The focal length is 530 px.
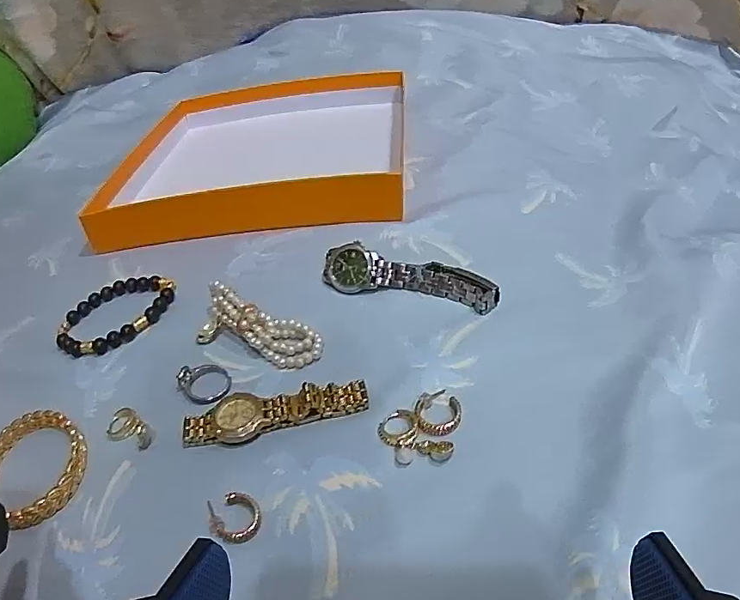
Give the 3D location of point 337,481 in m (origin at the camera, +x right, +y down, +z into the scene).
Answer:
(-0.012, 0.063, 0.178)

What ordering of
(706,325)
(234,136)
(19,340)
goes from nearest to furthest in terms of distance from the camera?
(706,325) → (19,340) → (234,136)

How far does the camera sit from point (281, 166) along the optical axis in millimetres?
388

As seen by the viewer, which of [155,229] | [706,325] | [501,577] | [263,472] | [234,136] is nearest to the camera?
[501,577]

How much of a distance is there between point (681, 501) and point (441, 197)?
0.743ft

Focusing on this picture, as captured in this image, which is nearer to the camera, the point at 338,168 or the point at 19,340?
the point at 19,340

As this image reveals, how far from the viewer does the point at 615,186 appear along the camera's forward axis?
0.329 metres

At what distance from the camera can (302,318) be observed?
0.250 metres

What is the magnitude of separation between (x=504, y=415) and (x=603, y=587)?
0.077m

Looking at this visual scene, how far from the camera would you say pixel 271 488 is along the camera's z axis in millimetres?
179

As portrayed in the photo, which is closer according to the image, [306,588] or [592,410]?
[306,588]

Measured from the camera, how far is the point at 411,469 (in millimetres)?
179

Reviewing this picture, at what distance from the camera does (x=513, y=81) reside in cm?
45.9

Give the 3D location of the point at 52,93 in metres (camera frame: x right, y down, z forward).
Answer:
(-0.457, -0.318, 0.629)

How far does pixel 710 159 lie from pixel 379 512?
1.250ft

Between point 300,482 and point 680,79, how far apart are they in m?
0.519

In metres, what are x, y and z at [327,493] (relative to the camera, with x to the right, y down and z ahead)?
(-0.015, 0.066, 0.175)

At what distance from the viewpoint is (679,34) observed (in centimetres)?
52.3

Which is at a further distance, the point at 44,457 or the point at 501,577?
the point at 44,457

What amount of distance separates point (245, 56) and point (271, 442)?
1.710 ft

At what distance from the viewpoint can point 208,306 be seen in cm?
26.6

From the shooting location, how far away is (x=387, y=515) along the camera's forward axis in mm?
166

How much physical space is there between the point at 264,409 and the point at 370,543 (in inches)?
2.76
